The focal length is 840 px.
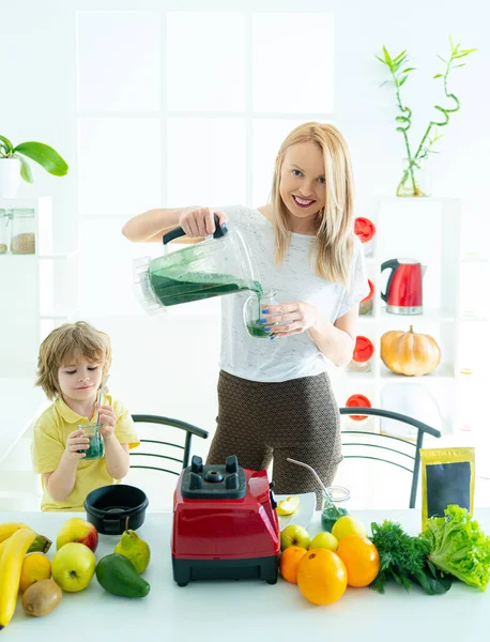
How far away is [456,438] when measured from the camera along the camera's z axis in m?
3.67

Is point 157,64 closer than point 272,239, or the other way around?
point 272,239

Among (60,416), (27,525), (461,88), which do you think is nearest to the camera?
(27,525)

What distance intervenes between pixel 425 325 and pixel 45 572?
275cm

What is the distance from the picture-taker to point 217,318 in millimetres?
3812

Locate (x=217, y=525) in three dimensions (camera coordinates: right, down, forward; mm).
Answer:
(-47, 353, 1446)

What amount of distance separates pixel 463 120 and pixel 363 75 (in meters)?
0.49

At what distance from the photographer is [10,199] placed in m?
3.13

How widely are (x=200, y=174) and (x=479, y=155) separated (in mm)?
1247

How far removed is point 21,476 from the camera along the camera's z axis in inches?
122

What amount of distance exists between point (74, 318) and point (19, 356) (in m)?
0.46

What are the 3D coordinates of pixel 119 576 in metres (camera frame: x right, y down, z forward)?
(-0.21, 0.43, 1.43)

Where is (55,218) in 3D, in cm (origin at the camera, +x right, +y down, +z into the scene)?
(-83, -45, 367)

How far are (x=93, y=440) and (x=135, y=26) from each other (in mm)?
2467

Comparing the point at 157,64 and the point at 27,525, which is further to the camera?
the point at 157,64

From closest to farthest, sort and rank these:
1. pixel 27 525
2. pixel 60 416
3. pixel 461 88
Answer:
pixel 27 525 → pixel 60 416 → pixel 461 88

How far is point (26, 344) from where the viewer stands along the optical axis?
3297 mm

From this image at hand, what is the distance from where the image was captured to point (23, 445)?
3283 millimetres

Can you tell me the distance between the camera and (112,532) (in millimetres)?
1638

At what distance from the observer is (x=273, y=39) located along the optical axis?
146 inches

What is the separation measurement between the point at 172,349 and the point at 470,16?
1951 mm

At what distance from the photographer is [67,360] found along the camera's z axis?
2.02 m

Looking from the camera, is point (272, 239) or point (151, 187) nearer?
point (272, 239)
